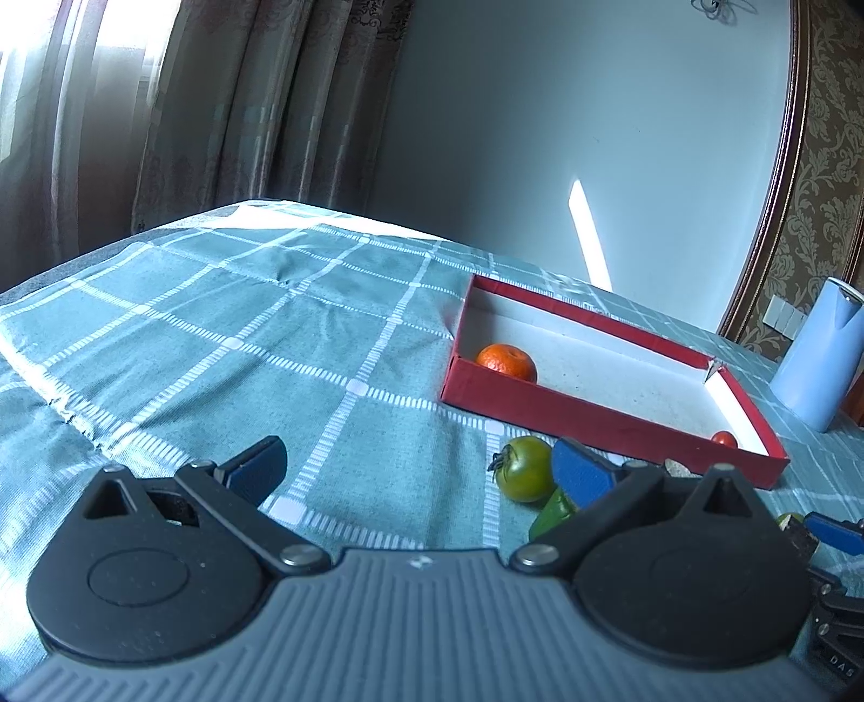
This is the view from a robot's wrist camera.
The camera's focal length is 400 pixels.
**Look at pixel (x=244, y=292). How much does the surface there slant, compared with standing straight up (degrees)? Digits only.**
90

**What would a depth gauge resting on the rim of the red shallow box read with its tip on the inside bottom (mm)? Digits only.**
31

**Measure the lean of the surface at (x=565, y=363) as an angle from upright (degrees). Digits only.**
89

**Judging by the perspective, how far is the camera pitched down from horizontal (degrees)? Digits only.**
28

